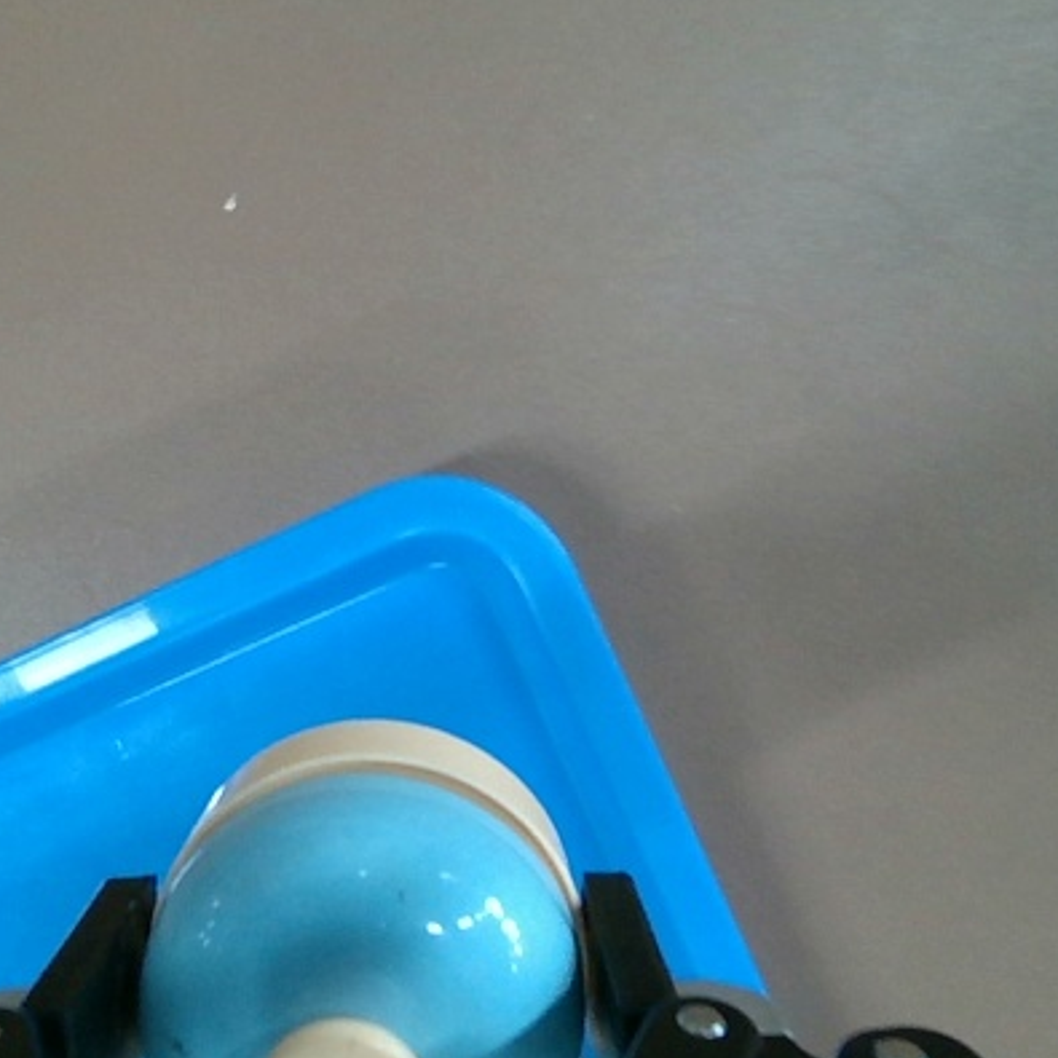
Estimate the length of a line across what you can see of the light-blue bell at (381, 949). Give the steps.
True size ≈ 5.6 cm
Edge pixels: (148, 949), (582, 949)
Size in the image = 582 - 148 = 434 px
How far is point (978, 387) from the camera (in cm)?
26.7
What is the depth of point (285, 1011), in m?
0.12
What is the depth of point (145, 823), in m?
0.29
